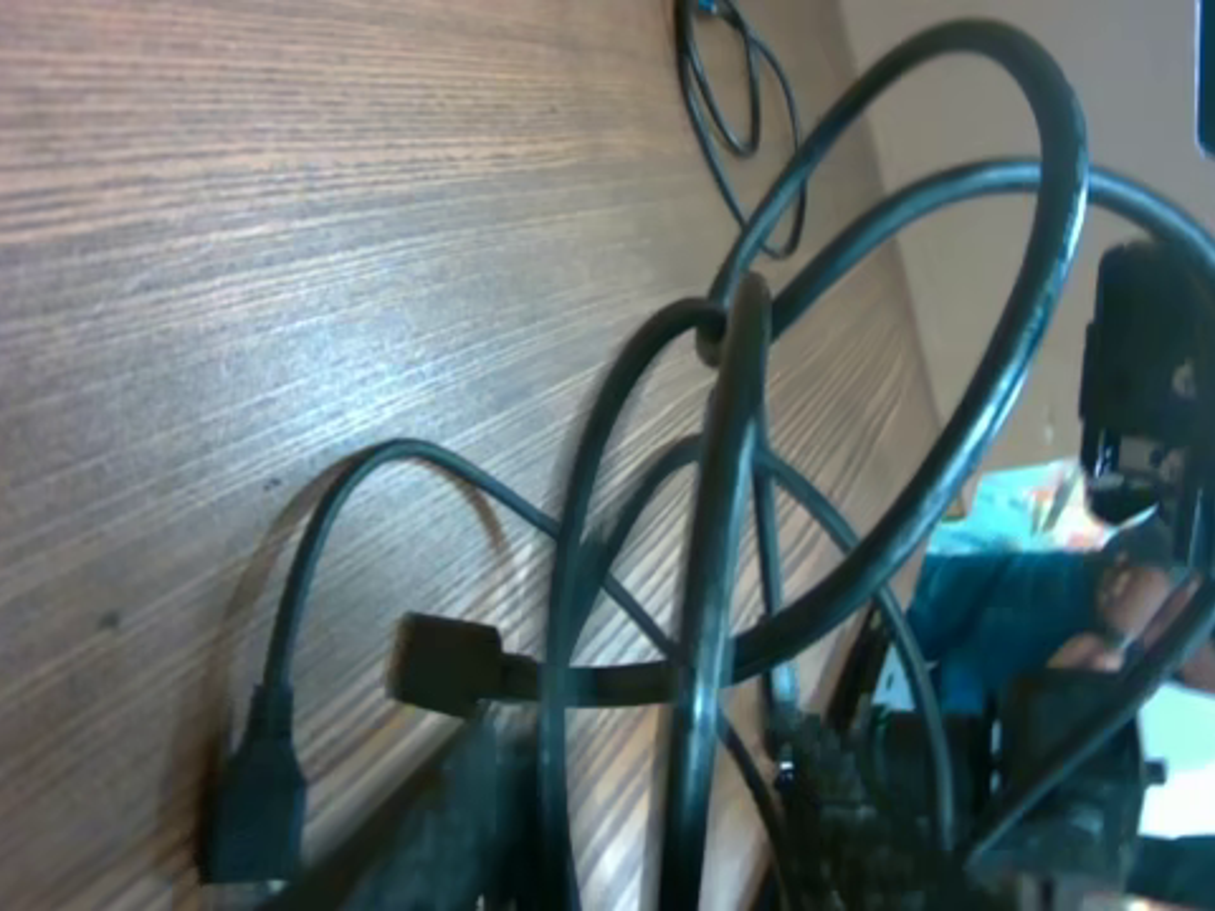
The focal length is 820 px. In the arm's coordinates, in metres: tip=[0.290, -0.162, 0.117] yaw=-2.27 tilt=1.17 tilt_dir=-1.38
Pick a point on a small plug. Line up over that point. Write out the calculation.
Small plug: pixel (256, 826)
Going straight down, the gripper lands at: (107, 740)
Offset right in the image ≈ 0.031 m
Offset up in the image ≈ -0.017 m
Image right, in the arm's axes = (cos(yaw), sin(yaw)) = (cos(-2.27), sin(-2.27)) = (-0.644, -0.765)
Image up, in the arm's axes = (-sin(yaw), cos(yaw)) = (0.765, -0.644)
Move = offset right · image right + offset up · image up = 0.031 · (-0.644, -0.765) + (-0.017) · (0.765, -0.644) = (-0.033, -0.013) m
New position = tip + move = (0.290, -0.162) + (-0.033, -0.013) = (0.257, -0.175) m
Distance to move = √((-0.033)² + (-0.013)²) = 0.035 m
Lined up before the move (within 0.02 m)? 0.035 ≥ 0.02, so no
